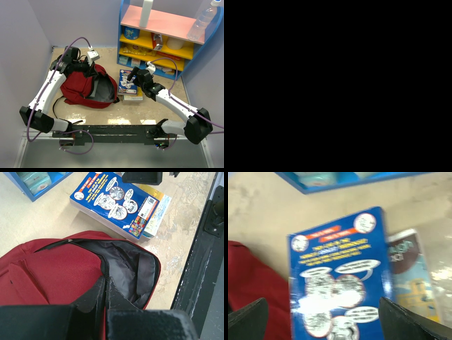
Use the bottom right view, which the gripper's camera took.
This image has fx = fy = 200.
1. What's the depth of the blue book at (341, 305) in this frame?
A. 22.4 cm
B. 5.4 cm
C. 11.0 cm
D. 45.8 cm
A
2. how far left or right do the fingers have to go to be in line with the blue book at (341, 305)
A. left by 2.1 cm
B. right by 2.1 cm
B
